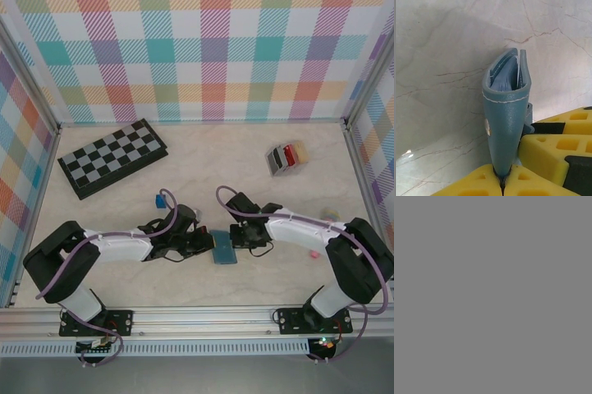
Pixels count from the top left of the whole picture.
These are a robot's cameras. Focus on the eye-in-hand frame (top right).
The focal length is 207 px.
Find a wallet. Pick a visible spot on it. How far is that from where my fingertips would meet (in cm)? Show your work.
Where the fingertips would meet: at (503, 179), depth ≈ 9.3 cm
Wallet: at (506, 106), depth ≈ 7.0 cm
Ahead = object depth - fingertip depth = 7.0 - 9.3 = -2.3 cm
Right of the fingertips ≈ 0.1 cm
Down from the fingertips ≈ -3.3 cm
Straight-line distance = √(ahead² + right² + down²) = √((-2.3)² + 0.1² + (-3.3)²) = 4.0 cm
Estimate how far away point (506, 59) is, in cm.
12.2
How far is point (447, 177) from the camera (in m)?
0.122
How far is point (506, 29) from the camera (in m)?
0.133
